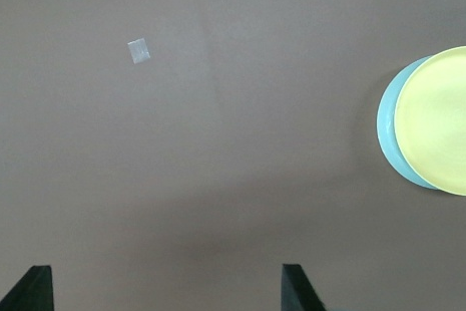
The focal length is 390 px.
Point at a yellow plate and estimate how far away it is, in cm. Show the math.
Location: (452, 107)
Edges: (451, 49), (451, 192)
Span in the image = 192 - 49 = 143 px
Real span ~ 18.4 cm
Depth = focal length * real span / span in the image = 390 * 18.4 / 143 = 50.2 cm
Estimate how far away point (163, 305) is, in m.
0.552
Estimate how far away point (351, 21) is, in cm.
51.2
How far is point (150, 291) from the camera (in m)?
0.552
